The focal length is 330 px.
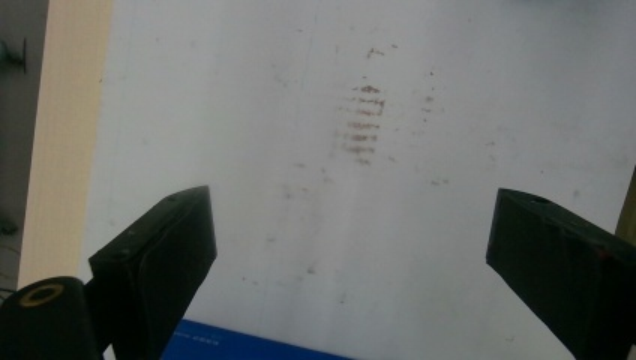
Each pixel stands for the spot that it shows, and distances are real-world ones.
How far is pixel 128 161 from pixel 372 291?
0.911 feet

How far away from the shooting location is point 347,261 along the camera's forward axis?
31.6 cm

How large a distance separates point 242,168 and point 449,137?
0.645 ft

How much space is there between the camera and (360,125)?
30.3 cm

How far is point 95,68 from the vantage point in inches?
12.92

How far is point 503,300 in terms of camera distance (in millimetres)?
305

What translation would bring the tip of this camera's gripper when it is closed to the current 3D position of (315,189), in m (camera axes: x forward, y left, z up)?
(0.199, 0.012, -0.001)

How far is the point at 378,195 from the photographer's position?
0.307m

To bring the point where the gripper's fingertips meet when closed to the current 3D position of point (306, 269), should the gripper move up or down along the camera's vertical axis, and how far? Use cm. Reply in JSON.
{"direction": "down", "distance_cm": 8.0}

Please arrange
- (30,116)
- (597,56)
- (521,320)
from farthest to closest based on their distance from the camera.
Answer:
(30,116) → (521,320) → (597,56)

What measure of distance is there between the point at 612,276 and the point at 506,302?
0.295 m

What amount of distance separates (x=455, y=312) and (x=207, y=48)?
347 mm

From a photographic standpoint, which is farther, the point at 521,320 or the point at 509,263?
the point at 521,320

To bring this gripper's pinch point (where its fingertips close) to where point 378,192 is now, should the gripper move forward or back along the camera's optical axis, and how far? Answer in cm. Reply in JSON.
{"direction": "forward", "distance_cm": 19.3}

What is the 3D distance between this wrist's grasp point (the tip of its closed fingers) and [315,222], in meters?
0.205

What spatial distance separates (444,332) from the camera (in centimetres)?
31.3

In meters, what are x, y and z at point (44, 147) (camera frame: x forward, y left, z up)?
(0.344, 0.292, 0.035)

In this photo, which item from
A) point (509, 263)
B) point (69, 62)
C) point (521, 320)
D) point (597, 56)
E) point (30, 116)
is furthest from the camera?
point (30, 116)

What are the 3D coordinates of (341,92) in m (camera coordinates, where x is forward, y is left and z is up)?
(0.302, -0.021, 0.082)

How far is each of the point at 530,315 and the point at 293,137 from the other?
0.280 meters

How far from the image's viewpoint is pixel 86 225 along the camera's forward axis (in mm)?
341

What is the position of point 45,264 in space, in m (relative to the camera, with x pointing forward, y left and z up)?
(0.356, 0.300, -0.093)

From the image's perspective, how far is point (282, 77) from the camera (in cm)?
30.6

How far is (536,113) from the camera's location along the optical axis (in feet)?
0.941

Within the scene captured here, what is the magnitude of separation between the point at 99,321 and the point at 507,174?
317mm

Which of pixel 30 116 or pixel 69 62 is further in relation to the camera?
pixel 30 116

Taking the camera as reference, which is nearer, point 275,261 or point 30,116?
point 275,261
